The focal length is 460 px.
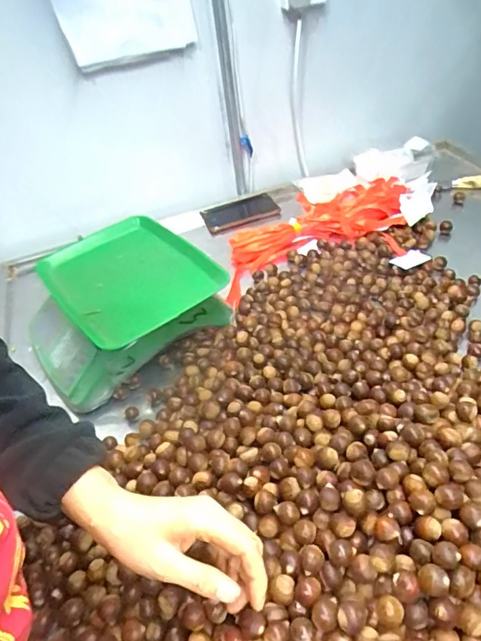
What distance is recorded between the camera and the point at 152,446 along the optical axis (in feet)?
1.988

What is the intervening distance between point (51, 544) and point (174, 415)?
0.664ft

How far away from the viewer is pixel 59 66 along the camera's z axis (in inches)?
30.60

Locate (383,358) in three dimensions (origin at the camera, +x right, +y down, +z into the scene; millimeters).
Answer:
(203, 54, 653)

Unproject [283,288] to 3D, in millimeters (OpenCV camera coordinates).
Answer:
(73, -53, 784)

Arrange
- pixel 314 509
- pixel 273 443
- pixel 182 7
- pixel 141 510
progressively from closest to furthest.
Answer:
pixel 141 510, pixel 314 509, pixel 273 443, pixel 182 7

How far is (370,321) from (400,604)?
40.7 cm

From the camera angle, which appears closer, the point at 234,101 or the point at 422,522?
the point at 422,522

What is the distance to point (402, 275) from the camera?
0.774 m

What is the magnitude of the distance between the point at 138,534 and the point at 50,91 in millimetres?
751

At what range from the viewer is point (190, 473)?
1.740 feet

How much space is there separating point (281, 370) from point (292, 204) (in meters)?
0.420

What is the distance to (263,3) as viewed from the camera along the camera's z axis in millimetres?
766

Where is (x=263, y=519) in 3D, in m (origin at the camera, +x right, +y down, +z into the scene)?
(0.023, 0.205, 0.476)

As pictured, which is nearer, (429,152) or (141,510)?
(141,510)

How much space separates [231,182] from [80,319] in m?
0.509

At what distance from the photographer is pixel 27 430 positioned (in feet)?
1.275

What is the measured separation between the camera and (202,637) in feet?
1.349

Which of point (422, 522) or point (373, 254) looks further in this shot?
point (373, 254)

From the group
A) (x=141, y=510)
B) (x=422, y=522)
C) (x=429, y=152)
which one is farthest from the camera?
(x=429, y=152)

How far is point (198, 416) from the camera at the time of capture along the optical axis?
23.68 inches

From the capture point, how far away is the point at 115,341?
62.5cm

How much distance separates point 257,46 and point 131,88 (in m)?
0.236
